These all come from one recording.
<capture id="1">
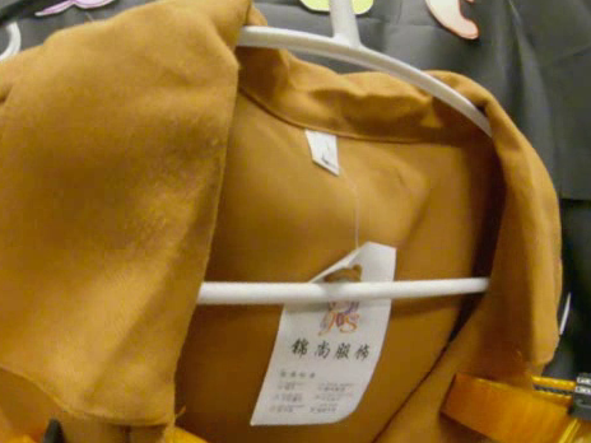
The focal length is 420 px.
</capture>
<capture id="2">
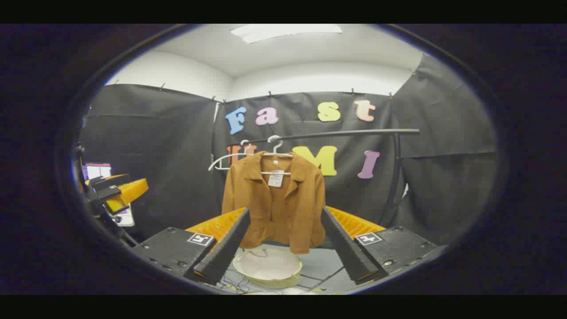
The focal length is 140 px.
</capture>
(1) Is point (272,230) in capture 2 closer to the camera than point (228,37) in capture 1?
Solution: no
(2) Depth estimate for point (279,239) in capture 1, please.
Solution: 13.5 centimetres
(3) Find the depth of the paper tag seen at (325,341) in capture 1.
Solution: 14.7 centimetres
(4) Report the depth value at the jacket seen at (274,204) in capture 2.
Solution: 60.9 centimetres
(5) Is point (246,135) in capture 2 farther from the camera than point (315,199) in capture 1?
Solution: yes
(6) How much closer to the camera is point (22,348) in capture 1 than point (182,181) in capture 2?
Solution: 86.5 centimetres
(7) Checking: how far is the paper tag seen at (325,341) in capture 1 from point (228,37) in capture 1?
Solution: 11.7 centimetres
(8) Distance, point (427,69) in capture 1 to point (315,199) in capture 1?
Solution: 71.4 centimetres
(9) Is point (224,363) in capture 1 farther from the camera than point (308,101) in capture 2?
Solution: no
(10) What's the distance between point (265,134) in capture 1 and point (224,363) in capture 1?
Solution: 8.8 centimetres
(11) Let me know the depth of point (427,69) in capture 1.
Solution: 72.1 centimetres
